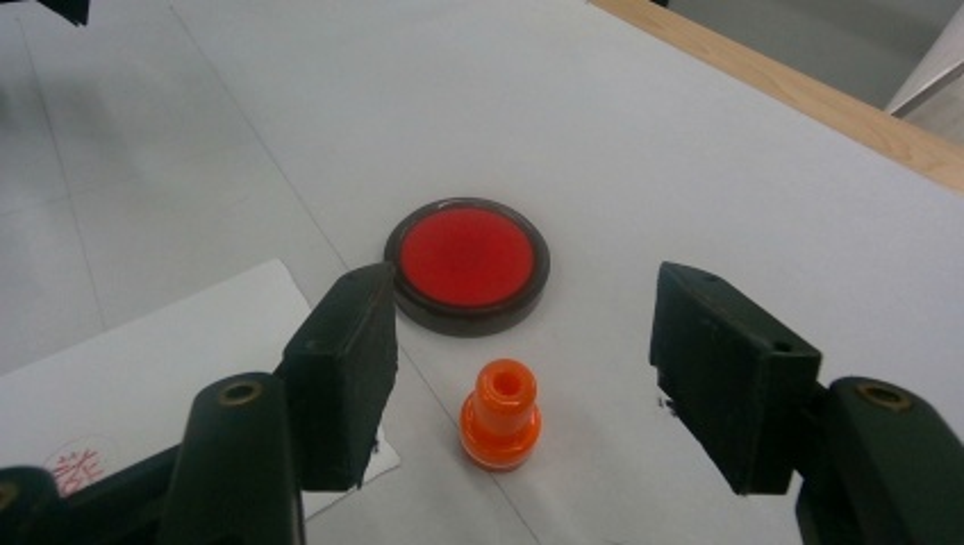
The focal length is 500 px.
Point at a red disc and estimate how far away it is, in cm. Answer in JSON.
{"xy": [467, 255], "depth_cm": 20.8}
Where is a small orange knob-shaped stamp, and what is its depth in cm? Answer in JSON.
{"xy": [501, 423], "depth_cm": 14.4}
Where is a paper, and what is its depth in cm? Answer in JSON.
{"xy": [94, 403], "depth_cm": 17.0}
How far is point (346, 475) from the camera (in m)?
0.07
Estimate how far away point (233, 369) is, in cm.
18.1
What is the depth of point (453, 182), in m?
0.26
